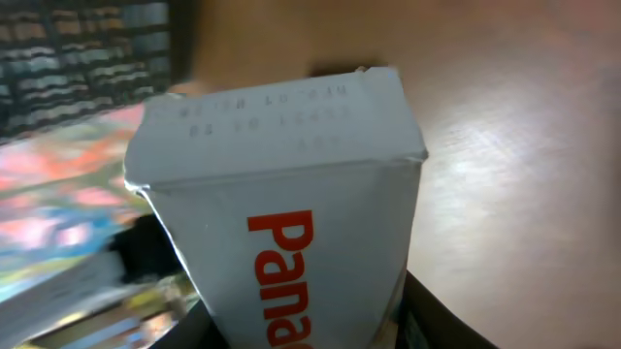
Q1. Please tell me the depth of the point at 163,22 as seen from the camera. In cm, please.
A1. 36.9 centimetres.

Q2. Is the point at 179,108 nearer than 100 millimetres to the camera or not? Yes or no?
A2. Yes.

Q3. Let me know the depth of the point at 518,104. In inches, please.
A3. 5.9 inches.

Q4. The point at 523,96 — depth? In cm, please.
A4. 14.6 centimetres.

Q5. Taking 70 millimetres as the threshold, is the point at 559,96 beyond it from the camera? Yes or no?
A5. Yes.

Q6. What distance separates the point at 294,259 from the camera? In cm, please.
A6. 6.0 centimetres.

